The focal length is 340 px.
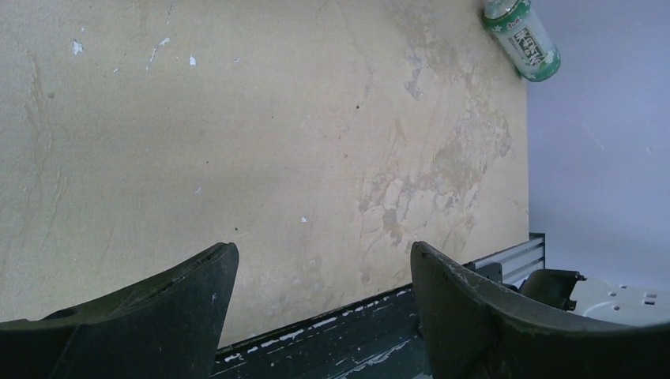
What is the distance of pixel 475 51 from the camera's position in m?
0.529

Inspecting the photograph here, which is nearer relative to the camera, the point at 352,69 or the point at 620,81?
the point at 352,69

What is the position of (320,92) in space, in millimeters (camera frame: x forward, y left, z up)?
(340, 19, 100)

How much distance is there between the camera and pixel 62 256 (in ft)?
0.697

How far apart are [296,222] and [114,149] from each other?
0.157 meters

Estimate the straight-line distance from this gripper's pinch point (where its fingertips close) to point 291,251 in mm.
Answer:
178

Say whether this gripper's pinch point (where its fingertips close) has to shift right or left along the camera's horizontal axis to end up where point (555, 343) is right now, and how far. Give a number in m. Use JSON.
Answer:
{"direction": "right", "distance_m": 0.039}

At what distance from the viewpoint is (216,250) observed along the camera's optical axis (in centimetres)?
12.7

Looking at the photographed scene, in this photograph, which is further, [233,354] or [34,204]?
[233,354]

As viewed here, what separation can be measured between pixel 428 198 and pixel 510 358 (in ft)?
1.318

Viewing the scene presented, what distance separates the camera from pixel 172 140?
0.829ft

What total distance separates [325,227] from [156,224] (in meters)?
0.155

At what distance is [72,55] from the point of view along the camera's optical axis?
0.214 metres

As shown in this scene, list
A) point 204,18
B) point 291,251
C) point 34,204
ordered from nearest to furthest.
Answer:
1. point 34,204
2. point 204,18
3. point 291,251

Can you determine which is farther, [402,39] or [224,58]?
[402,39]

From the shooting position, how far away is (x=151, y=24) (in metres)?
0.243

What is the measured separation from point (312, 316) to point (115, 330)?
0.932ft

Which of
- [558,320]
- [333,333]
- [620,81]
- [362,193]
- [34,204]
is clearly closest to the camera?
[558,320]

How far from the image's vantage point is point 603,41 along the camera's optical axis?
0.586 meters

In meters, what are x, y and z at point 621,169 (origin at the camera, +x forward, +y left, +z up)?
(0.588, -0.493, 0.042)

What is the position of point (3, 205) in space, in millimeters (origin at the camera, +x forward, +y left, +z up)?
(195, 195, -7)

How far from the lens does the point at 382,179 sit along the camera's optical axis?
398 mm

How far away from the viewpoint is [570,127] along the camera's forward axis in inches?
25.08

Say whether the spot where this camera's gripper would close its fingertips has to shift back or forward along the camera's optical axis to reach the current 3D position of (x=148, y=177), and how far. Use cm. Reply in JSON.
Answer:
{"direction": "forward", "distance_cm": 9.4}

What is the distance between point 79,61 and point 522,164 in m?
0.670

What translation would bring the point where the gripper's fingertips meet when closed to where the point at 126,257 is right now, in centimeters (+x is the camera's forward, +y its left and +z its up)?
(8.6, 14.1, -2.0)

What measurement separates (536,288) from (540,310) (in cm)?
39.8
